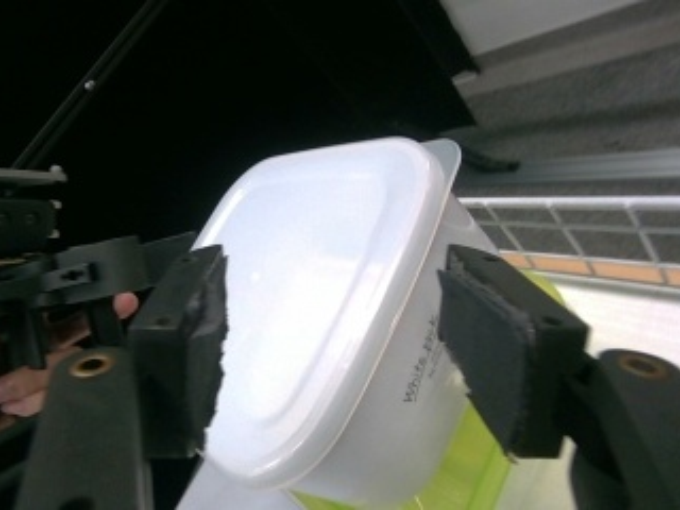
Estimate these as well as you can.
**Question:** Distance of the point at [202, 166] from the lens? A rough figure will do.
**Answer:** Approximately 117 centimeters.

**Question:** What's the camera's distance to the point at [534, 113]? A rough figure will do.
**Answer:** Estimated at 157 centimeters.

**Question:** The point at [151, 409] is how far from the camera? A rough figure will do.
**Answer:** Approximately 7 centimeters.

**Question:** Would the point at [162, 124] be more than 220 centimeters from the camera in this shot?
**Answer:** No

